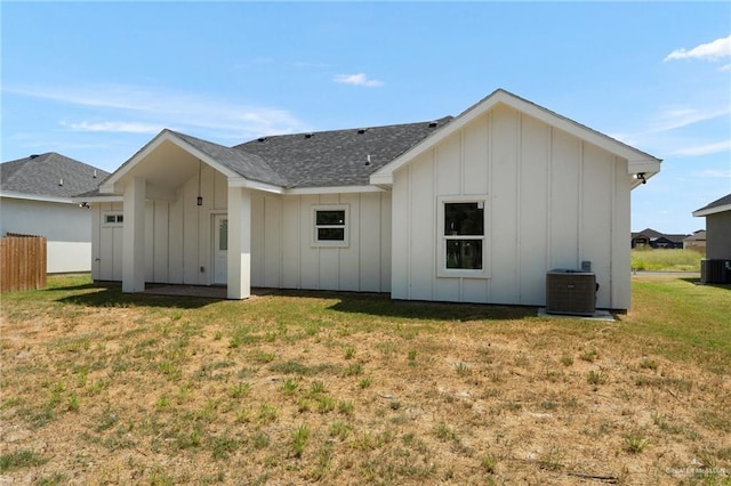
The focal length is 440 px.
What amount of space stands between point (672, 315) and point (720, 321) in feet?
2.87

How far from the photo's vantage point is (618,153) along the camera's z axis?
9.56 m

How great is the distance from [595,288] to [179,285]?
12.6 m

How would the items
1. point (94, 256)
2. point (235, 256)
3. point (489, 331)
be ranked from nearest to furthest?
point (489, 331) < point (235, 256) < point (94, 256)

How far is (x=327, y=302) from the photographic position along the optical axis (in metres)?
11.4

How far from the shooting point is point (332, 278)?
13680 millimetres

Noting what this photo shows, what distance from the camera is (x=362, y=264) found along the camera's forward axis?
13.3 metres

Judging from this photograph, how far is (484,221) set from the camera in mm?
10766

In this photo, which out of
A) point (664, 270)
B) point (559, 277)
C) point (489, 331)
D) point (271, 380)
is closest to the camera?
point (271, 380)

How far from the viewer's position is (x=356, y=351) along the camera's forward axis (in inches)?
268

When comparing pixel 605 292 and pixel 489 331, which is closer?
pixel 489 331

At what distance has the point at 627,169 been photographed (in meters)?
9.67

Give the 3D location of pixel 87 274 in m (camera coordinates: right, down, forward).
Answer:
(-13.07, 1.48, 20.61)

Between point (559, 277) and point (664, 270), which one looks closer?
point (559, 277)

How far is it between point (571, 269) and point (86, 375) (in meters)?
9.51

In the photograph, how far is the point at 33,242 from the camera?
1480 cm

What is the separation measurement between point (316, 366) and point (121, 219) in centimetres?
1371

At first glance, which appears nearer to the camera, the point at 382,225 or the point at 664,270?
the point at 382,225

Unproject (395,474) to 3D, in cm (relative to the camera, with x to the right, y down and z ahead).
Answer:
(23, 178, 337)

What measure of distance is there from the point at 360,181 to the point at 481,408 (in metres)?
9.19

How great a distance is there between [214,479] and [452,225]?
345 inches

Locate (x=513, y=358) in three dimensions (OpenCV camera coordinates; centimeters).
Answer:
(215, 168, 636)

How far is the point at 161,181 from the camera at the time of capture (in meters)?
14.4
